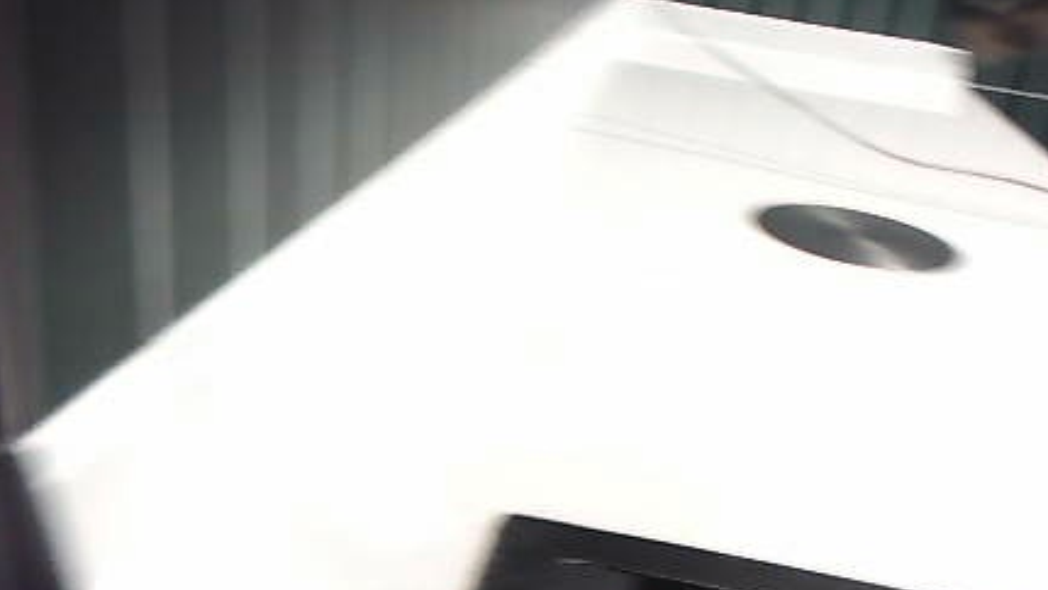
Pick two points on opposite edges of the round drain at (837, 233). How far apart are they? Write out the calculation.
Actual size: about 15.8 cm
Endpoints: (758, 216), (953, 259)
Apparent size = sqrt((953 - 758)^2 + (259 - 216)^2) = 200 px
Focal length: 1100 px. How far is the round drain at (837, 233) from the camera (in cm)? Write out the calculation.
Distance from the camera = focal length * actual size / apparent size = 1100 * 15.8 / 200 = 86.9 cm
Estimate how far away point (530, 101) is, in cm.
106.7
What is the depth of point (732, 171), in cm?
104.5
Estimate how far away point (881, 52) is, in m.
1.897
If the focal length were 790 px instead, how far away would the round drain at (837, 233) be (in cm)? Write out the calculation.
Distance from the camera = focal length * actual size / apparent size = 790 * 15.8 / 200 = 62.4 cm
